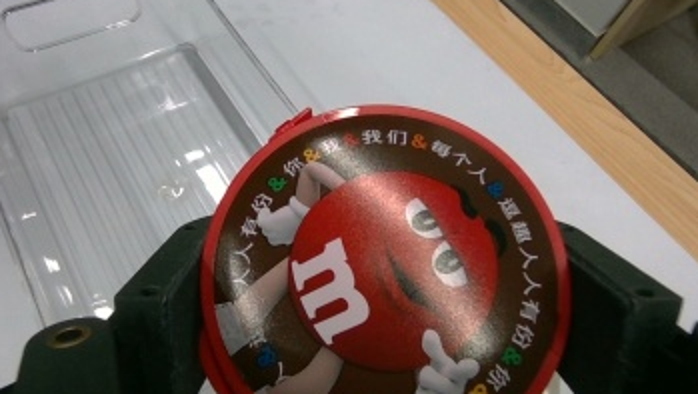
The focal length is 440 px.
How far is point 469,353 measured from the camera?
3.04 inches

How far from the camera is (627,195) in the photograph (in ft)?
1.159

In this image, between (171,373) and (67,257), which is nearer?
(171,373)

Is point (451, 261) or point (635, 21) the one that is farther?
point (635, 21)

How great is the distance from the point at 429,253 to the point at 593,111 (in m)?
0.414

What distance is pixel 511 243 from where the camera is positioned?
0.271 ft

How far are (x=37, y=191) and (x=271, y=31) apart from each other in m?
0.225

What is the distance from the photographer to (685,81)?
1407 millimetres

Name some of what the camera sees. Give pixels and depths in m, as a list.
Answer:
- round tin (385,279): 0.080 m

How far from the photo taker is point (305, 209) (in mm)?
84

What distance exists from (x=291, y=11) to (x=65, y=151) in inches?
8.92

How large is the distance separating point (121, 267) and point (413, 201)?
239 mm

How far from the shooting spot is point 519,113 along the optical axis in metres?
0.381

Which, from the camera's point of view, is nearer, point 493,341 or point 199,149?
point 493,341

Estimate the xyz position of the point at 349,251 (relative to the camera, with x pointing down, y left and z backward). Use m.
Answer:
(0.010, 0.000, -0.081)

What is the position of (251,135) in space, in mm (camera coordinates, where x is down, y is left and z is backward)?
(-46, 74, -327)

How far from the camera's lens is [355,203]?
8.4 cm

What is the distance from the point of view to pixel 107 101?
0.322 m
